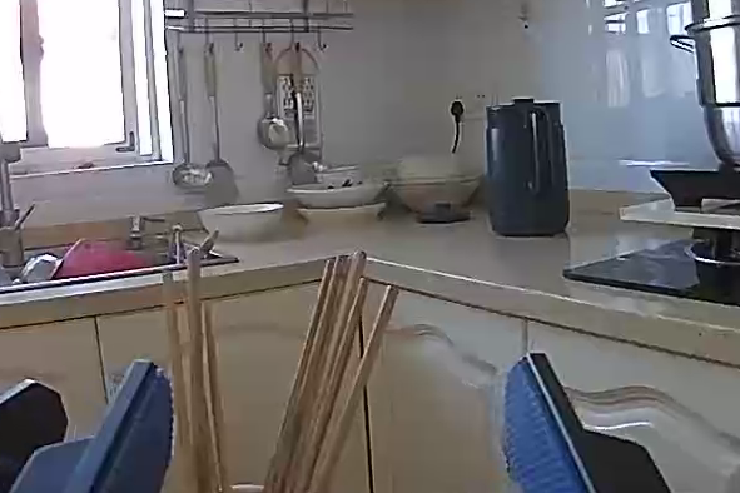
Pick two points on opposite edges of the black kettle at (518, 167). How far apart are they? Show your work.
True size: about 13.4 cm
Edge pixels: (486, 167), (566, 167)
Size in the image = 566 - 486 = 80 px
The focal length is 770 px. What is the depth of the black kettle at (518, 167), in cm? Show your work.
Depth = focal length * true size / size in the image = 770 * 13.4 / 80 = 129.0 cm
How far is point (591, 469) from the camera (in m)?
0.090
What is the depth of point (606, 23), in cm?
144.0
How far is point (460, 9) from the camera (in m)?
1.810
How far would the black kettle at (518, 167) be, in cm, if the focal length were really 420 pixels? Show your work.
Depth = focal length * true size / size in the image = 420 * 13.4 / 80 = 70.3 cm
